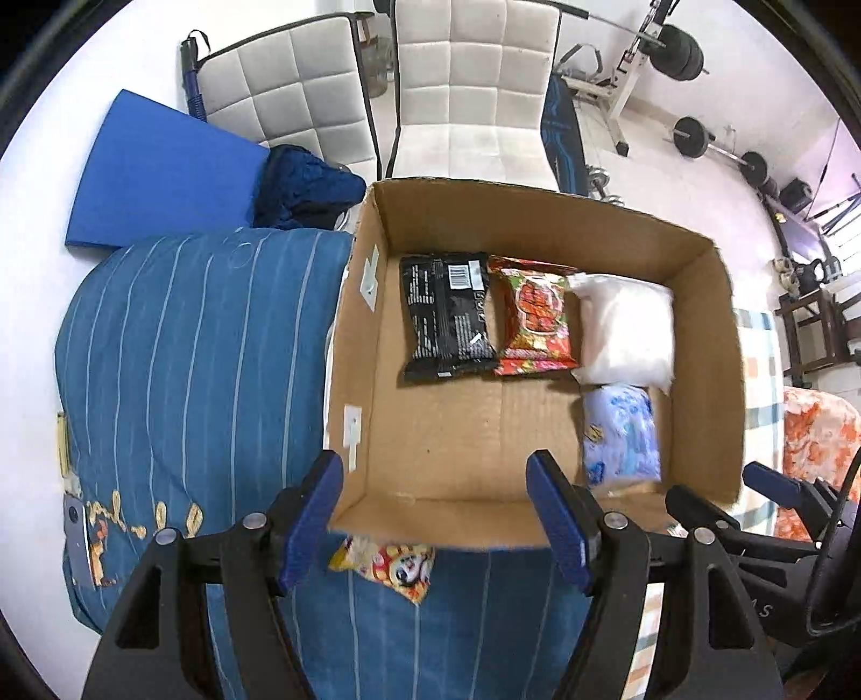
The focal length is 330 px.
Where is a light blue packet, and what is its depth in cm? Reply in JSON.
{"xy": [625, 436], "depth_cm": 25.4}
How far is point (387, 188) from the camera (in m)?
0.233
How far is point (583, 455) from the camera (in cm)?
28.6
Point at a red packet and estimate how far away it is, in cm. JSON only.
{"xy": [536, 318], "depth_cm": 28.3}
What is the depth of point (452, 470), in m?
0.289
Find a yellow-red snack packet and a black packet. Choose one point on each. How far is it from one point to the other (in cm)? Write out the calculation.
Yellow-red snack packet: at (388, 566), depth ≈ 24.2 cm
Black packet: at (447, 318), depth ≈ 29.1 cm
Gap across the image ≈ 22.0 cm
Depth gap = 29.1 − 24.2 = 4.9 cm
Distance = √(gap across the image² + depth gap²) = √(22.0² + 4.9²) = 22.5 cm
